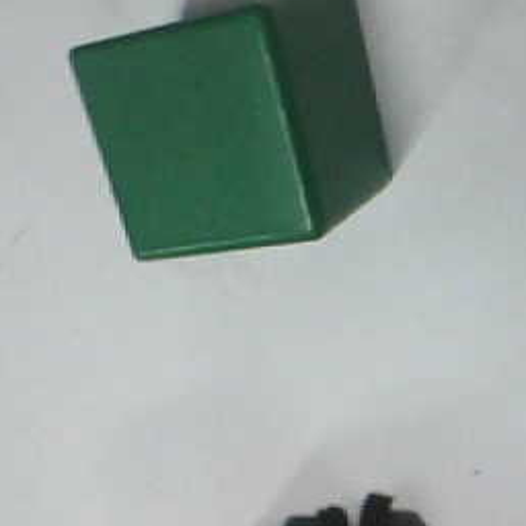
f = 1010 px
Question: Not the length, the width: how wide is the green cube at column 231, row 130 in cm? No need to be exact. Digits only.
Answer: 7

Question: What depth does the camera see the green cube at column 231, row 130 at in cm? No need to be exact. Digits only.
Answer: 21

